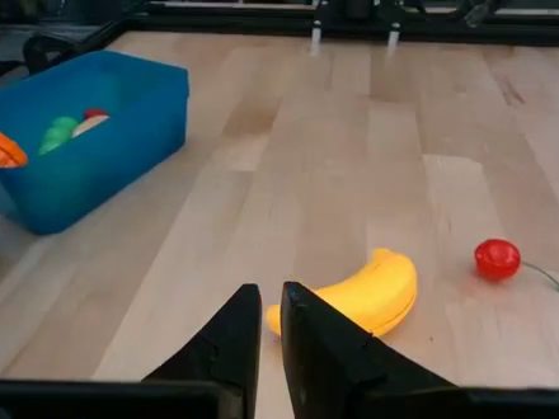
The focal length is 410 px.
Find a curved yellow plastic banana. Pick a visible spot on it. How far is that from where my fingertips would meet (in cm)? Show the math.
Where the fingertips would meet: pixel (264, 304), depth ≈ 11.0 cm
Curved yellow plastic banana: pixel (372, 296), depth ≈ 21.5 cm
Ahead = object depth - fingertip depth = 21.5 - 11.0 = 10.5 cm
Right of the fingertips ≈ 6.7 cm
Down from the fingertips ≈ 1.4 cm
Distance = √(ahead² + right² + down²) = √(10.5² + 6.7² + 1.4²) = 12.5 cm
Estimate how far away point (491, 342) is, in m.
0.23
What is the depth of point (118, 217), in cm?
32.0
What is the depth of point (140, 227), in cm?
31.0
